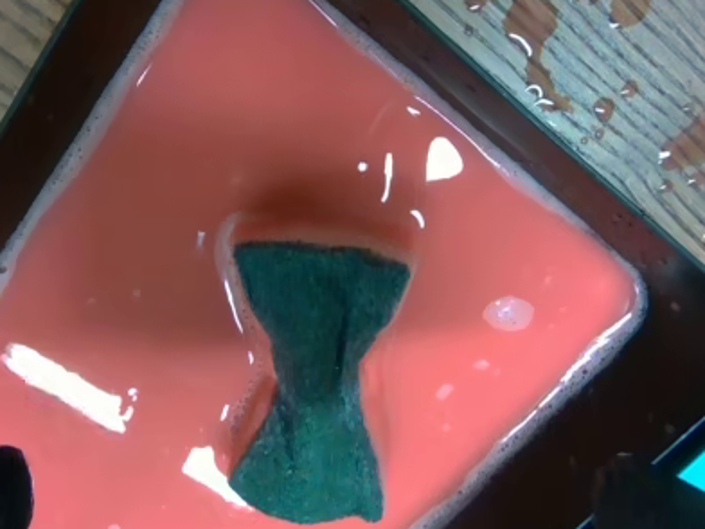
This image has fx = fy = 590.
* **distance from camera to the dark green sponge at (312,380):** 17 centimetres
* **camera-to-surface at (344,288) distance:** 16 centimetres
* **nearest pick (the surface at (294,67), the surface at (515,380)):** The surface at (294,67)
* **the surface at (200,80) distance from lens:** 16 centimetres
